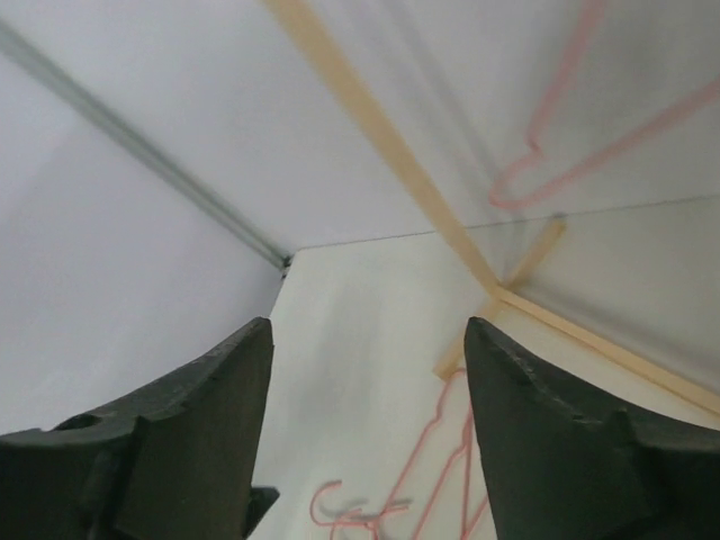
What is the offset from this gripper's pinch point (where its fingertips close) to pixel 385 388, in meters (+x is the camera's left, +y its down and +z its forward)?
(-0.034, 0.154, 0.551)

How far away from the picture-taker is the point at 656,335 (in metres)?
0.523

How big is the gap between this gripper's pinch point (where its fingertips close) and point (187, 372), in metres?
0.063

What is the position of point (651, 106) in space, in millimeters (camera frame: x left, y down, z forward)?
(-306, -172, 496)

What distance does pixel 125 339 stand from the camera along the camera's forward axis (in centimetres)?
81.9

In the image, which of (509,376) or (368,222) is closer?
(509,376)

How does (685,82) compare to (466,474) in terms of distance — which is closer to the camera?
(685,82)

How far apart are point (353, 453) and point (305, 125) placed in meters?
0.463

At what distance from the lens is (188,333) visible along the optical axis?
90.8 centimetres

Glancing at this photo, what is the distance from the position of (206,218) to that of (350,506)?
588mm

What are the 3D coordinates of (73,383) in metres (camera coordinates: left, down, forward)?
(0.442, 0.175, 0.756)

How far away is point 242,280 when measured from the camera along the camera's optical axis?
39.51 inches

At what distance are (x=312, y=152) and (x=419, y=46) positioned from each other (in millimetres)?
257

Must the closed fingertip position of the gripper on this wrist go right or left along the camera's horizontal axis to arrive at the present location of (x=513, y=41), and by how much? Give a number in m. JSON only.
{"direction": "right", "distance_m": 0.152}

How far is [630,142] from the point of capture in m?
0.542

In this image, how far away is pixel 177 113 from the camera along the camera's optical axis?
2.452ft

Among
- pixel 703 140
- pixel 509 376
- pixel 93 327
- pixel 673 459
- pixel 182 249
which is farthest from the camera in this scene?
pixel 182 249

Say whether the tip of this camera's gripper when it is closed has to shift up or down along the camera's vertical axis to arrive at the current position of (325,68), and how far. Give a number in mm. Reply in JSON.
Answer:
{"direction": "up", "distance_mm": 184}

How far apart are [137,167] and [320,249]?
0.362 m

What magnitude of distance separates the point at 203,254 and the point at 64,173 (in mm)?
267

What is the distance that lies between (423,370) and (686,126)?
431 millimetres

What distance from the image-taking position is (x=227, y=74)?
2.116ft

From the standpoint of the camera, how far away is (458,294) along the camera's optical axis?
0.717 metres

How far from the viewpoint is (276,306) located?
0.967 metres

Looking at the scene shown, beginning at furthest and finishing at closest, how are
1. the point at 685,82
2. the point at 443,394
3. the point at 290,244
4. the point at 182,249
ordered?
the point at 290,244 > the point at 182,249 > the point at 443,394 > the point at 685,82

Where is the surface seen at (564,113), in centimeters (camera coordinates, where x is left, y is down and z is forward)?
(-23.0, -17.6, 53.6)

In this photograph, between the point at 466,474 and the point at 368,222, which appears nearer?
the point at 466,474
